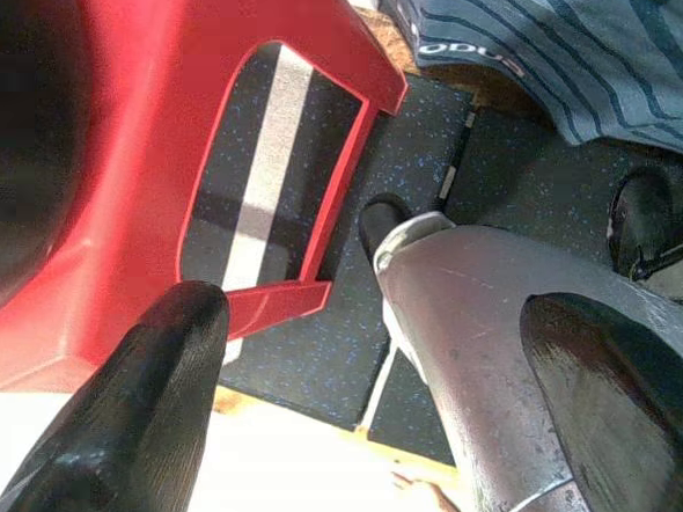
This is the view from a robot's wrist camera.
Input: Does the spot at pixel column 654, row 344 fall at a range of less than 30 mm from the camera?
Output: nope
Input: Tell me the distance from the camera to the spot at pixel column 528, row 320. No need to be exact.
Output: approx. 102 mm
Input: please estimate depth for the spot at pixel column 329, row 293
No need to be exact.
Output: approx. 663 mm
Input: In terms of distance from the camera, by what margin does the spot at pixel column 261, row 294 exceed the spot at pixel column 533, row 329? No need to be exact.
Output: approx. 317 mm
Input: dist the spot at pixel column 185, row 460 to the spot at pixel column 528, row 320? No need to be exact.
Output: approx. 73 mm
